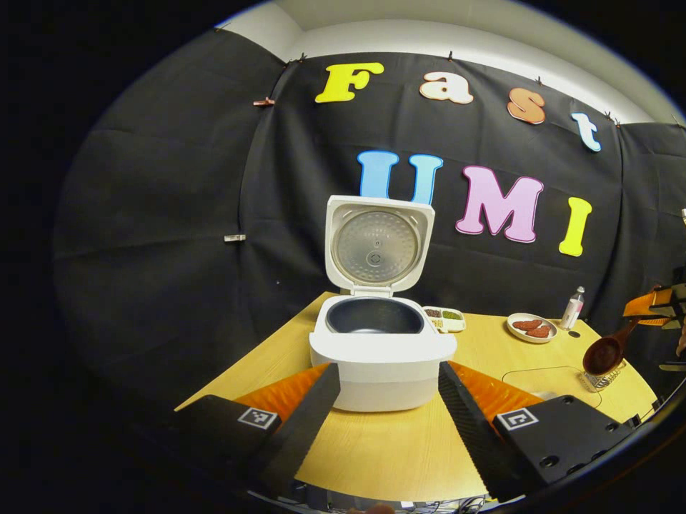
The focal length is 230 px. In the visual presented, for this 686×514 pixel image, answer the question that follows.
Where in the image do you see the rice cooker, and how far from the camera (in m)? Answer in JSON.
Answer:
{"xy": [382, 350], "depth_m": 0.295}

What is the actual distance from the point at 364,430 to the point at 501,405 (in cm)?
34.0

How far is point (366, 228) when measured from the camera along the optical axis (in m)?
0.508

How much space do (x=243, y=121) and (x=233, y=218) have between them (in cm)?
50.1

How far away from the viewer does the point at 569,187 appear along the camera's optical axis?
0.554m

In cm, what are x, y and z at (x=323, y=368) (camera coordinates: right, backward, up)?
(-1.6, -13.4, -8.3)

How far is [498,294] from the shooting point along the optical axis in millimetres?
761

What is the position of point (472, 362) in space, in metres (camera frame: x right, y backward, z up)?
(0.318, -0.456, -0.311)

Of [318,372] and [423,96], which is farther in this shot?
[423,96]

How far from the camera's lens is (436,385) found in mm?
294

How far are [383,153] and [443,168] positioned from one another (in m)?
0.247

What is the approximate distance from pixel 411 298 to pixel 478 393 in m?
0.841

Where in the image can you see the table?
(385,443)

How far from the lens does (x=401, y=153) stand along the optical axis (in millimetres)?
794

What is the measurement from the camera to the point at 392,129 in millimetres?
775

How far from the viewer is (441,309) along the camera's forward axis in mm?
766

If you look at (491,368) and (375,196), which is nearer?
(491,368)

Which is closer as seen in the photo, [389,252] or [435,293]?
[389,252]

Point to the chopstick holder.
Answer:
(601,378)

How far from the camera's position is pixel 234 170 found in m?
0.843
